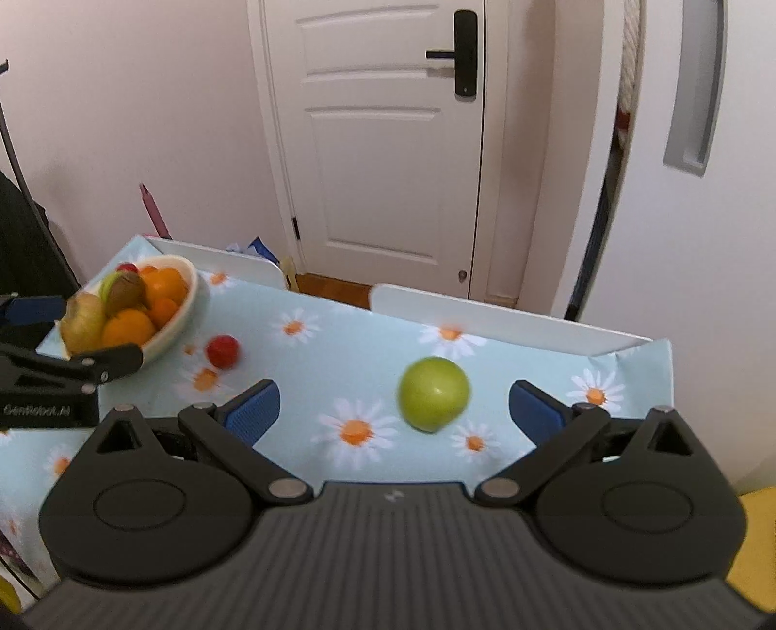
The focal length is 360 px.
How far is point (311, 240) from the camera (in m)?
1.569
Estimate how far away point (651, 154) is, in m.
0.235
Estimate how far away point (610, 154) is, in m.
0.260
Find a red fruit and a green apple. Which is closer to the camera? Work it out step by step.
Red fruit: at (222, 351), depth ≈ 30.8 cm
Green apple: at (435, 390), depth ≈ 24.4 cm
Depths: 24.4 < 30.8
Closer to the camera: green apple
